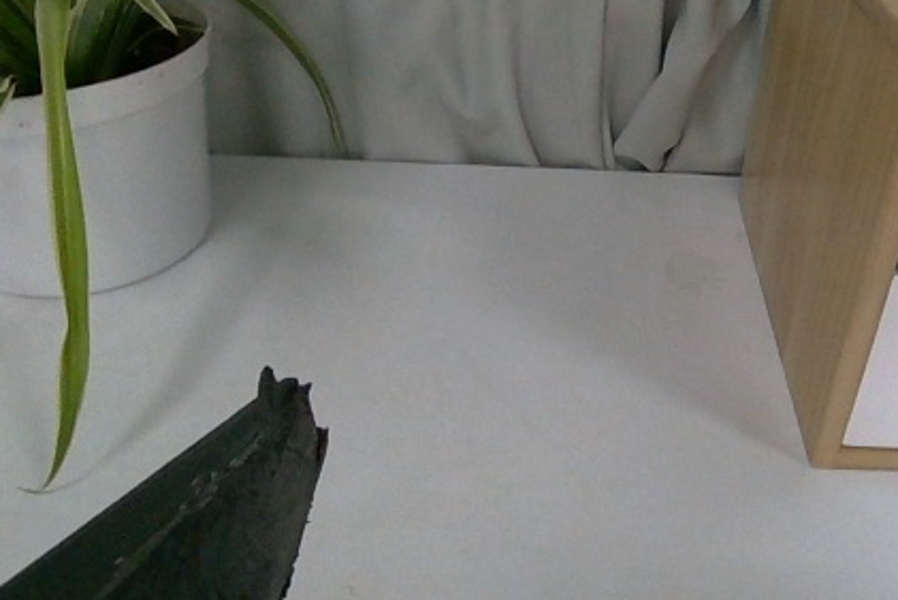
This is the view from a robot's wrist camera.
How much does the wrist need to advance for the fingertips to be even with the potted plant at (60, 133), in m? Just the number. 0.259
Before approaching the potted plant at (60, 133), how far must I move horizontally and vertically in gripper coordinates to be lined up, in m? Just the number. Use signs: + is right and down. (-0.231, 0.069)
